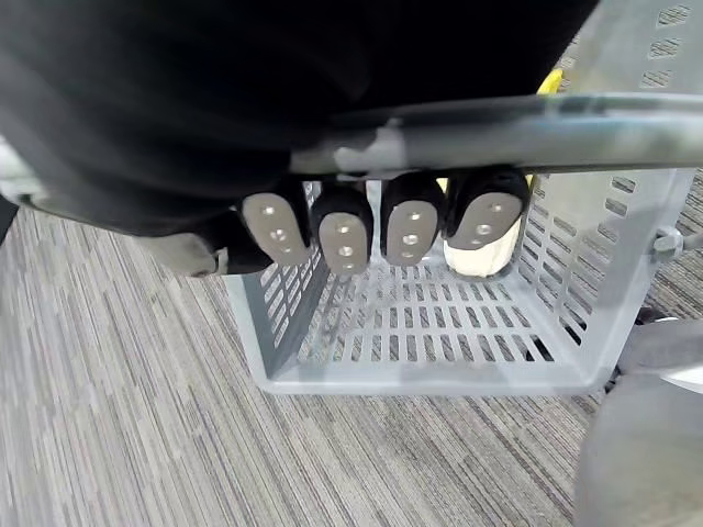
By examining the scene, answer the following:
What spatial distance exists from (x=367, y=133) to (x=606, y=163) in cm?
5.7

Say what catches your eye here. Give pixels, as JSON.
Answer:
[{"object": "pale vegetable", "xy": [473, 265]}]

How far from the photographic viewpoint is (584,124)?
0.074 metres

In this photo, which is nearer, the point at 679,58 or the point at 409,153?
the point at 409,153

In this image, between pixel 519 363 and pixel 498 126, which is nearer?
pixel 498 126

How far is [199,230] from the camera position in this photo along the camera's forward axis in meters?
0.081

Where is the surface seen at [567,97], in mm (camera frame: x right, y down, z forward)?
(50, -40, 74)

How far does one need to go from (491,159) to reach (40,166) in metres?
0.085

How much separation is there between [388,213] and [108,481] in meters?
1.211

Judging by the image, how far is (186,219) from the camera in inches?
2.73

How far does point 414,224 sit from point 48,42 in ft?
0.227

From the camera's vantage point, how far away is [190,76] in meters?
0.048

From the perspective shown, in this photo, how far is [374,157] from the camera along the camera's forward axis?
0.071 m

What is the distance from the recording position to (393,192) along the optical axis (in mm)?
76

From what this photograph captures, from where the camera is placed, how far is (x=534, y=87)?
0.218 feet

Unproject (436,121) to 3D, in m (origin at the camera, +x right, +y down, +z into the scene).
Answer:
(0.019, -0.032, 0.068)

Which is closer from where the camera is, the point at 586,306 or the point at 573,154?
the point at 573,154

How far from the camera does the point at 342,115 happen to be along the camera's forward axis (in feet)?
0.227
